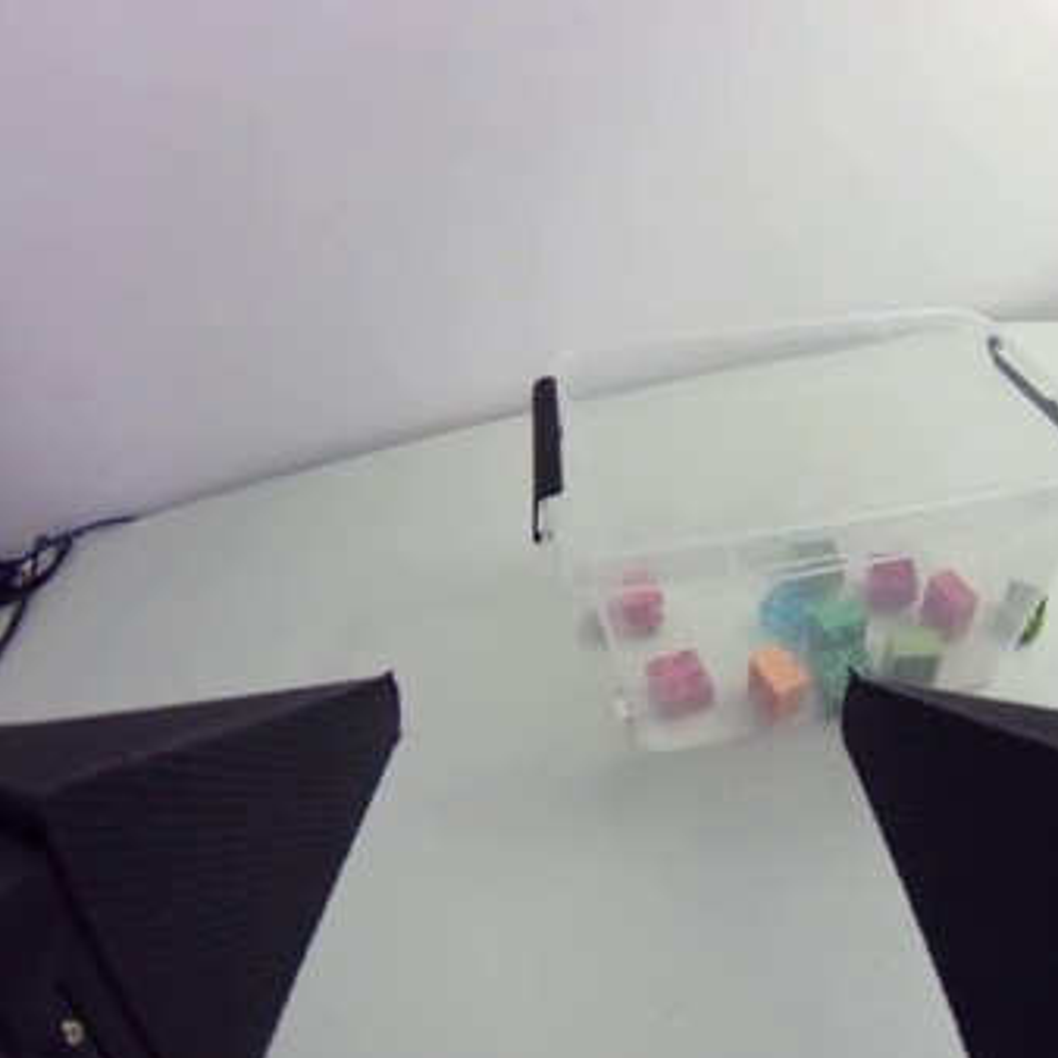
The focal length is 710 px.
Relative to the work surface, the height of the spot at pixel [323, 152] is 30.1 cm.
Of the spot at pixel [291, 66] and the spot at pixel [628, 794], the spot at pixel [291, 66] is higher.
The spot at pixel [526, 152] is 25.7 cm above the work surface.
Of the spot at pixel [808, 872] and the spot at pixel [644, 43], the spot at pixel [644, 43] is higher.
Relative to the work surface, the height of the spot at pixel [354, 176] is 27.2 cm.
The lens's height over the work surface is 35.5 cm.
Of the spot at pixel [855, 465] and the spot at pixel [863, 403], the spot at pixel [863, 403] is higher.
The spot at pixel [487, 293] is 13.1 cm above the work surface.
